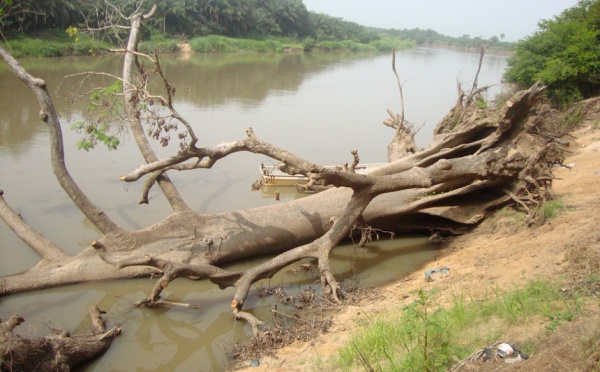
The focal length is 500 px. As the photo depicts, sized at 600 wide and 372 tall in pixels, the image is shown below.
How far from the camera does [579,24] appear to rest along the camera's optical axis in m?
14.8

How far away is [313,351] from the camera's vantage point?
15.8 ft

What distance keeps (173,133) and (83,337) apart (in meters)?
9.02

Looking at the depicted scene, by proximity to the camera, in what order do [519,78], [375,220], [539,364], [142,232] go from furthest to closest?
[519,78], [375,220], [142,232], [539,364]

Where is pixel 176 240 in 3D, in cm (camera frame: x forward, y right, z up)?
(663, -163, -72)

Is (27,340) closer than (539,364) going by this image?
No

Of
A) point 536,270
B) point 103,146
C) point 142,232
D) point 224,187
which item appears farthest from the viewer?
point 103,146

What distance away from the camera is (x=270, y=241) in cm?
716

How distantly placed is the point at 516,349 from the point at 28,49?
1104 inches

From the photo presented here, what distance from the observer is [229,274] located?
5836 mm

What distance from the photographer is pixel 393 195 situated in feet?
26.2

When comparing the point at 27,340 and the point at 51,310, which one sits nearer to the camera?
the point at 27,340

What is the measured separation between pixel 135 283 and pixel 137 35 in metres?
3.68

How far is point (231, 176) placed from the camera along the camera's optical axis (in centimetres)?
1073

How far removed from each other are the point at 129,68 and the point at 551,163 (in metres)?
6.72

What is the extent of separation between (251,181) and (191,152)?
4.39 m

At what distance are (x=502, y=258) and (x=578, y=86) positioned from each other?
10.6m

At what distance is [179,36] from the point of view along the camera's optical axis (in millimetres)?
39094

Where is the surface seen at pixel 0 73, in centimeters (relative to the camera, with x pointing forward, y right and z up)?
(1933, -1151, 432)

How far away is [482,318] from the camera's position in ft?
14.1

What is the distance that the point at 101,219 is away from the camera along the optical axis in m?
6.30

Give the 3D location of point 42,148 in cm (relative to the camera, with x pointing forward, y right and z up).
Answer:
(1114, -570, 83)

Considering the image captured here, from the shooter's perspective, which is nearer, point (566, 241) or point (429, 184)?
point (566, 241)
